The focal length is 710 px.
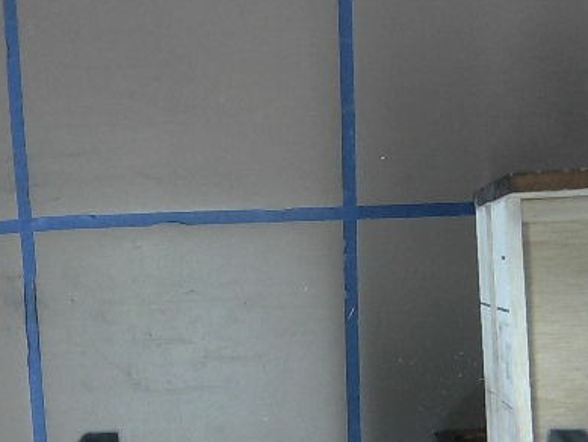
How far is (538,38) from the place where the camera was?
501mm

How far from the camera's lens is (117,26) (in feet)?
1.669

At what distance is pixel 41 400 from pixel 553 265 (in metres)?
0.374

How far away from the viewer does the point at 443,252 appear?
50.8 centimetres

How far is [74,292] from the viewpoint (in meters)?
0.517

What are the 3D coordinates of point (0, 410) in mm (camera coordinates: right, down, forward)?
(-221, 143, 522)

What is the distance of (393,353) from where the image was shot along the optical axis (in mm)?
511

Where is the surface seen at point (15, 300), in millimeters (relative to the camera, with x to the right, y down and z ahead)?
(-206, 59, 518)

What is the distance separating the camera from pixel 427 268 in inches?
20.01

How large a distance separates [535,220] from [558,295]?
5.2 centimetres

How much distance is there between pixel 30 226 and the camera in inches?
20.31

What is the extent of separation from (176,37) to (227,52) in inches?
1.50

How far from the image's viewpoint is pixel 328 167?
0.508m

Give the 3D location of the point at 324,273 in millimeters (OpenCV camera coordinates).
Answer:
(22, 38, 511)

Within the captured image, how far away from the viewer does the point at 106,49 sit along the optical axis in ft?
1.671

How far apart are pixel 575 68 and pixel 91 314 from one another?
0.386 meters

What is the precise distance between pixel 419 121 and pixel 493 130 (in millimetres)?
52

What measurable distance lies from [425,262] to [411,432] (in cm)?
12.5
